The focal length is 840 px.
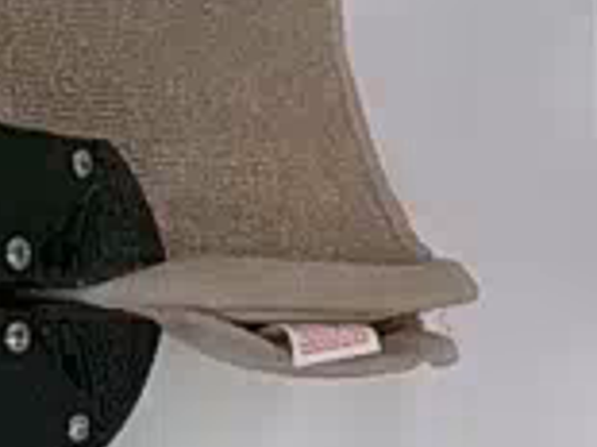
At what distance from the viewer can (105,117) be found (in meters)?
0.24

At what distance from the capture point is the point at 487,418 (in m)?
0.35

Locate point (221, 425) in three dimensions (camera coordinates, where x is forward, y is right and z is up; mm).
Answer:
(267, -23, -64)

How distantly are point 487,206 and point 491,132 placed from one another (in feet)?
0.11

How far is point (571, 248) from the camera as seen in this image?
1.302ft

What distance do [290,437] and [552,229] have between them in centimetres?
17.8

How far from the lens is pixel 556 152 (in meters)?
0.39

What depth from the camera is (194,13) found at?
0.26 meters

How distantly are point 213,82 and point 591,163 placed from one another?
0.23 metres

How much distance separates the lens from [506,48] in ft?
1.23

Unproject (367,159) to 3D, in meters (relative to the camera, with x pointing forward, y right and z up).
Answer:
(0.302, 0.026, 0.022)

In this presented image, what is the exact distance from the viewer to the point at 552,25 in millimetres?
401

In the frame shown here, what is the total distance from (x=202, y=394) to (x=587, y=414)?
0.728ft

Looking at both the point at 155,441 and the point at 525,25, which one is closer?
the point at 155,441

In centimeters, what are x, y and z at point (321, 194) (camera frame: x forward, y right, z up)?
(28.8, 0.9, 0.9)

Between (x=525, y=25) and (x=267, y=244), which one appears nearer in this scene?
(x=267, y=244)

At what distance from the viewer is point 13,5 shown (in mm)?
230

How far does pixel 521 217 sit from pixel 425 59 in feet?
0.29

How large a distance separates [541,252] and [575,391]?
0.07 metres

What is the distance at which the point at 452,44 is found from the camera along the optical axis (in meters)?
0.35
